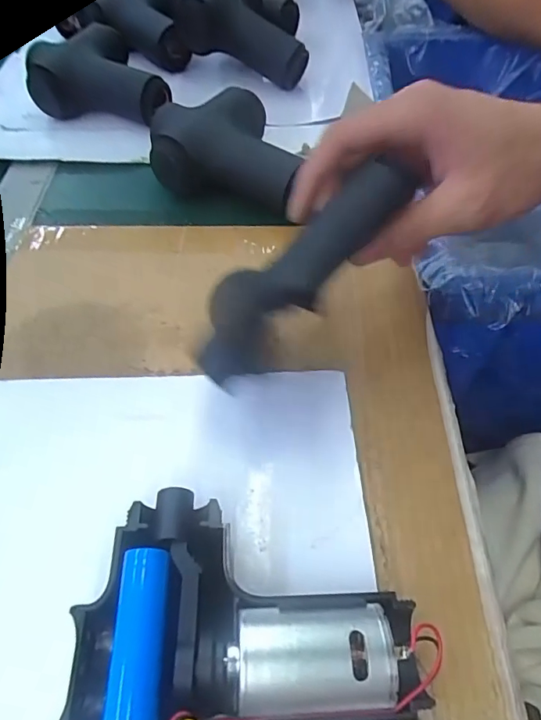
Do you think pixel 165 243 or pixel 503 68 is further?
pixel 503 68

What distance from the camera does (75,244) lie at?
355 mm

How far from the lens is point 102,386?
28.2 centimetres

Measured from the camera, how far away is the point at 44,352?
11.63 inches

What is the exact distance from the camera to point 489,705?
7.64 inches

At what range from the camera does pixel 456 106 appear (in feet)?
0.750

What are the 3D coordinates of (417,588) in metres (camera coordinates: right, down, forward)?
(0.069, 0.107, 0.220)

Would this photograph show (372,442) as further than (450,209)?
Yes

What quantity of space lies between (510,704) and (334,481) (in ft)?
0.380

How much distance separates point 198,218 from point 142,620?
0.965 ft

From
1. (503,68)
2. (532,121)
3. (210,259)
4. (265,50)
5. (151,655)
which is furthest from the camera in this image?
(503,68)

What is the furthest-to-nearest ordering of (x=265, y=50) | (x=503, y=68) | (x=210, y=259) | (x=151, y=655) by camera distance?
(x=503, y=68)
(x=265, y=50)
(x=210, y=259)
(x=151, y=655)

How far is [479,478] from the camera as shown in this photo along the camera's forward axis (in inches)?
14.83

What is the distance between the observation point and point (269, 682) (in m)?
0.170

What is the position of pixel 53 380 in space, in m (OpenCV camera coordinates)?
(-0.131, 0.012, 0.284)

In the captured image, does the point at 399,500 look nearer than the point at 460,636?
No

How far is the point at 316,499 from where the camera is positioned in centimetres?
24.5

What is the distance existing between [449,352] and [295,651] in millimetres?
227

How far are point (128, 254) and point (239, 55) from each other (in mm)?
271

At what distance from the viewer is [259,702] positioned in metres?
0.168

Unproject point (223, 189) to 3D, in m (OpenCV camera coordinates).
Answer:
(-0.038, -0.136, 0.375)

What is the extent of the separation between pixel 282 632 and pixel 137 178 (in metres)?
0.362

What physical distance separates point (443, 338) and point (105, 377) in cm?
22.7
